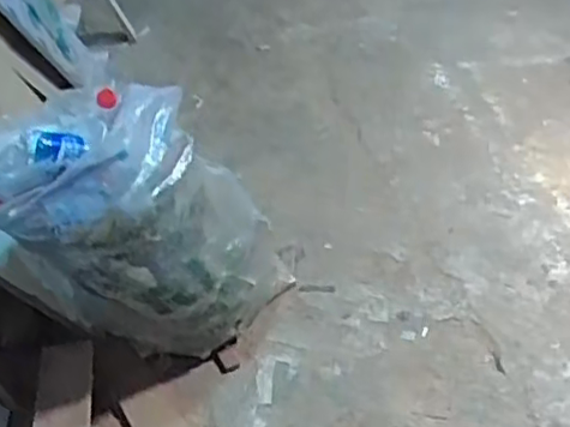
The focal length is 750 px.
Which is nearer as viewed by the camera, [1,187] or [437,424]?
[1,187]

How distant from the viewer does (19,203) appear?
113.9cm

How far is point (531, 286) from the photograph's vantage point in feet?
5.422

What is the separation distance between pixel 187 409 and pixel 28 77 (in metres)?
1.291

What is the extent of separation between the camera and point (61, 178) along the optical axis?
3.718 ft

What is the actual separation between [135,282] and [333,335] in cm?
51.3

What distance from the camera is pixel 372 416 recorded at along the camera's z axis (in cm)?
141.1

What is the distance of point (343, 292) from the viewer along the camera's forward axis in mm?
1703

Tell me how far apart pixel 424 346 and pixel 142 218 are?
68.5cm

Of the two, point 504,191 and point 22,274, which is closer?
point 22,274

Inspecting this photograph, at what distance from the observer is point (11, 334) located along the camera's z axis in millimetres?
1463

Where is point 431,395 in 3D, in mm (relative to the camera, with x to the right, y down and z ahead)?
(286, 355, 1456)

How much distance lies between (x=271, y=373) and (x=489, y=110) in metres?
1.253

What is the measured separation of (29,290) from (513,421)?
37.66 inches

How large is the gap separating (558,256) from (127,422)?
40.41 inches

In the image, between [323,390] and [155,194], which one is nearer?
[155,194]

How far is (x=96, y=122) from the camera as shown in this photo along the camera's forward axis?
1.221 meters

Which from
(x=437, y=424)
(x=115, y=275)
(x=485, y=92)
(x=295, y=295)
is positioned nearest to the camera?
(x=115, y=275)

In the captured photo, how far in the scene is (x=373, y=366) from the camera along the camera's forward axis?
59.60 inches

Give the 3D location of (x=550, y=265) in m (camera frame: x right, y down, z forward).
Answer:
(0.607, 0.119, 1.702)

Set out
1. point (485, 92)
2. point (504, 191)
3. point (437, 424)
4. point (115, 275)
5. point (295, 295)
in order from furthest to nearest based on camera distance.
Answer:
point (485, 92) > point (504, 191) > point (295, 295) > point (437, 424) > point (115, 275)

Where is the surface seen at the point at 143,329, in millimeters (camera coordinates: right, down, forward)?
(-271, 221, 1429)

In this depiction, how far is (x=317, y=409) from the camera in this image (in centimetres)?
143.1
